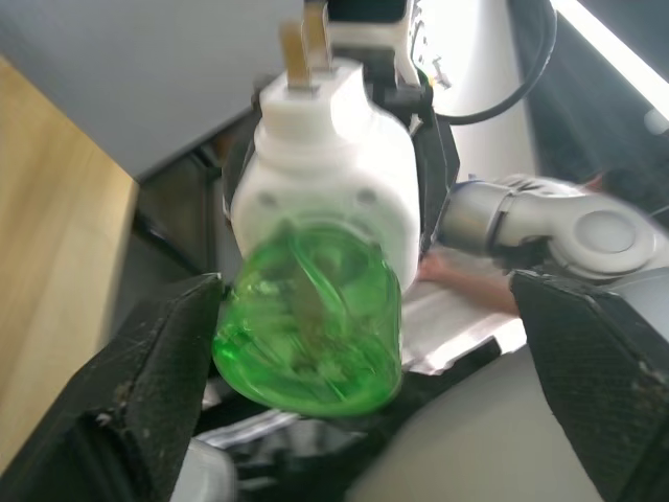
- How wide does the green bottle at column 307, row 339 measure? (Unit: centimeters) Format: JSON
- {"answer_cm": 3.9}
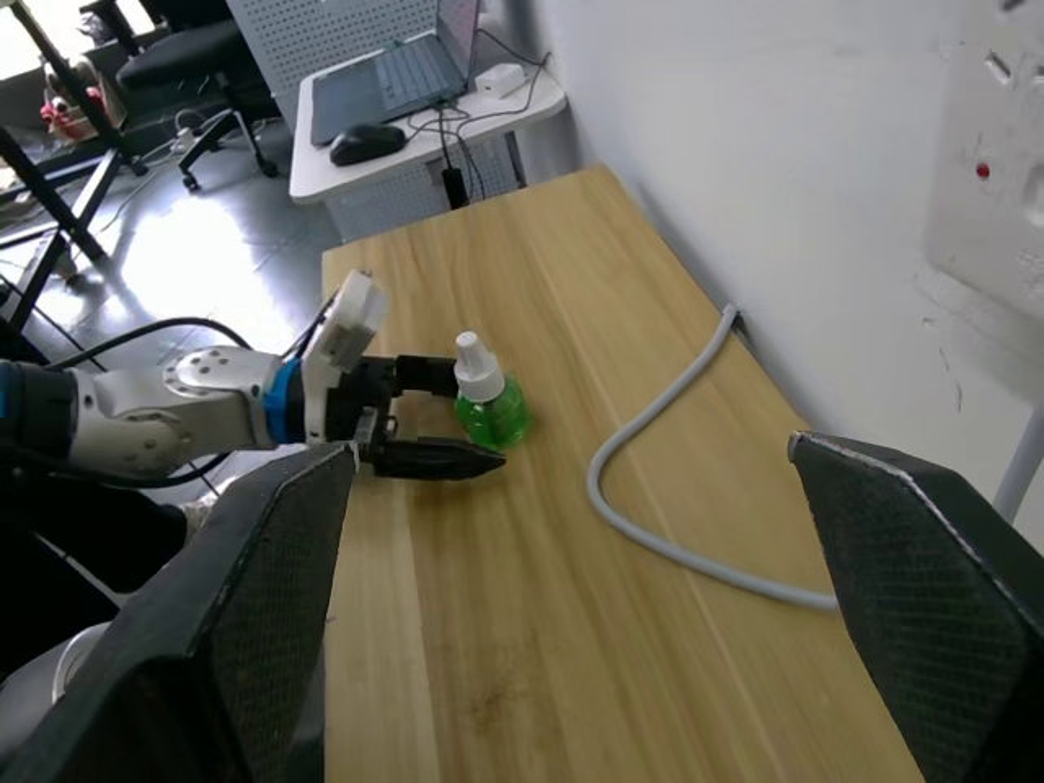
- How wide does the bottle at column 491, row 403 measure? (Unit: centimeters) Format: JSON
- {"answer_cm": 4.0}
